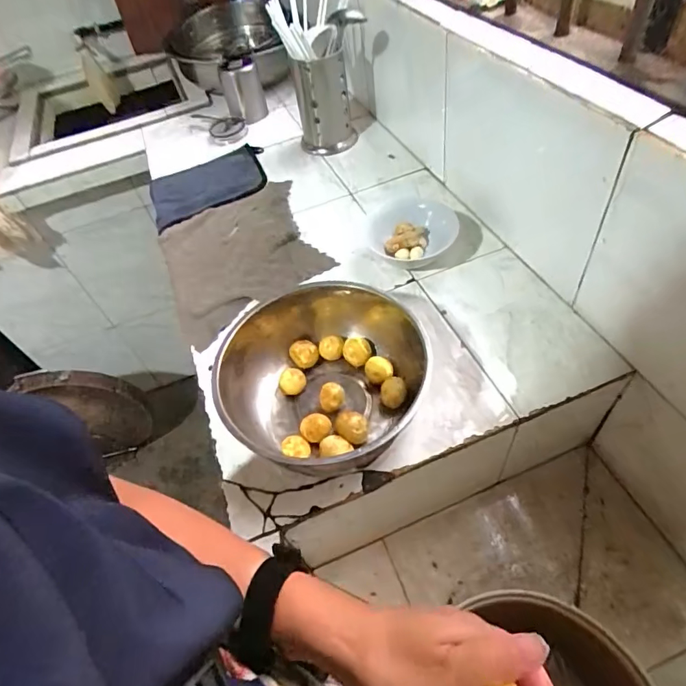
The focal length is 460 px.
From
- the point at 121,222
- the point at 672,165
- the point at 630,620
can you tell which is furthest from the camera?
the point at 121,222

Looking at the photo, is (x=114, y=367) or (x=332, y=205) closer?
(x=332, y=205)

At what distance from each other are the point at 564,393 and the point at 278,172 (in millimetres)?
624

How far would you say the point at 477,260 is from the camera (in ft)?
2.195

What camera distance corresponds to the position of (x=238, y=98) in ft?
3.062

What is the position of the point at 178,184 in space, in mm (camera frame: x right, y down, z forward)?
(-303, -292, 841)

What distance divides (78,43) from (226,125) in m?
0.510

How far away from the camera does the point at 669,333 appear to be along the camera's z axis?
0.466 metres

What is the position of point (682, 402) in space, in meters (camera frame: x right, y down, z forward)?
(0.355, 0.062, 0.477)

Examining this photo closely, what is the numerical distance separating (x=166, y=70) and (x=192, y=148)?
28.8cm

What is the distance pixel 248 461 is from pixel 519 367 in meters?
0.338

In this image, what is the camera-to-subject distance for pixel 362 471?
0.486 m

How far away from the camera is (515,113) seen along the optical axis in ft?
2.214

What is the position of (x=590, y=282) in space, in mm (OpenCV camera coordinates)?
(297, -73, 548)

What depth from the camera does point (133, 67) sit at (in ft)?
3.888

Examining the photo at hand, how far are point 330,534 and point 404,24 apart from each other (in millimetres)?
746

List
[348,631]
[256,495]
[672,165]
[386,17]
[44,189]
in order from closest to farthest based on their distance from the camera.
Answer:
[348,631], [672,165], [256,495], [386,17], [44,189]

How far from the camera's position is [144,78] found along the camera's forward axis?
46.73 inches

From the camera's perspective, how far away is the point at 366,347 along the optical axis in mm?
564

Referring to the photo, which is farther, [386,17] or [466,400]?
[386,17]

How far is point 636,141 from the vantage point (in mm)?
408

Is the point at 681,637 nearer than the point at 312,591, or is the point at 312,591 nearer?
the point at 312,591

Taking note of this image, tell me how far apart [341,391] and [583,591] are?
40.1 cm
